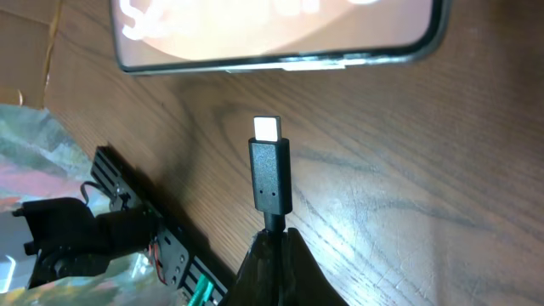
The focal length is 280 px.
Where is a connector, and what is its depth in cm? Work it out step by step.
Position in the image: (269, 145)
Edges: (252, 175), (290, 173)
Size in the image = √((290 − 252)² + (175 − 173)²) = 38 px
Actual size ≈ 1.3 cm
Depth = focal length × actual size ÷ size in the image = 280 × 1.3 ÷ 38 = 9.6 cm
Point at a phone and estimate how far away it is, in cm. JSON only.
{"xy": [178, 35], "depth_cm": 6.1}
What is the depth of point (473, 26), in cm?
20.7
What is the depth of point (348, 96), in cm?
26.2
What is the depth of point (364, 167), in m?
0.254
